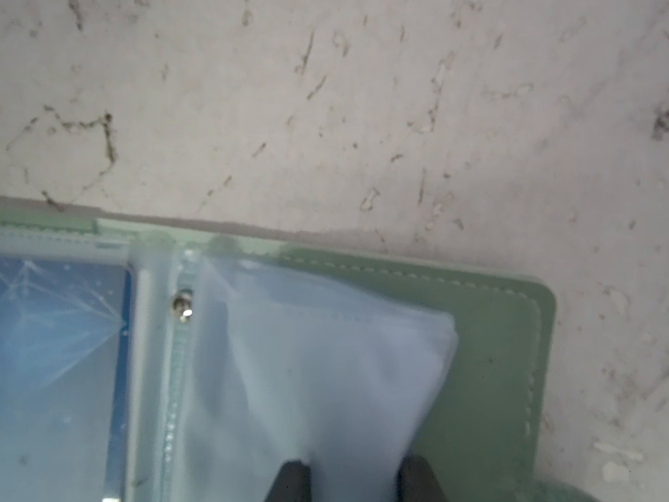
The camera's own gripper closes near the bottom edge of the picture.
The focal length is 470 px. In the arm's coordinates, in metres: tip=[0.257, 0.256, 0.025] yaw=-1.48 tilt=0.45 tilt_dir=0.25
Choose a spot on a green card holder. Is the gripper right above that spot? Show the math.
Green card holder: at (497, 332)
Going straight down, the gripper lands at: (353, 476)
Offset right in the picture: about 0.031 m
Offset up in the picture: about 0.028 m
Picture right, in the arm's axes = (cos(yaw), sin(yaw)) = (cos(-1.48), sin(-1.48)) = (0.091, -0.996)
Picture up, in the arm's axes = (-sin(yaw), cos(yaw)) = (0.996, 0.091)
Move = offset right * picture right + offset up * picture up = 0.031 * (0.091, -0.996) + 0.028 * (0.996, 0.091) = (0.031, -0.028) m
Target = tip + move = (0.257, 0.256) + (0.031, -0.028) = (0.288, 0.228) m
Length of the move = sqrt(0.031^2 + (-0.028)^2) = 0.042 m
Lined up (within 0.02 m)? 0.042 >= 0.02, so no
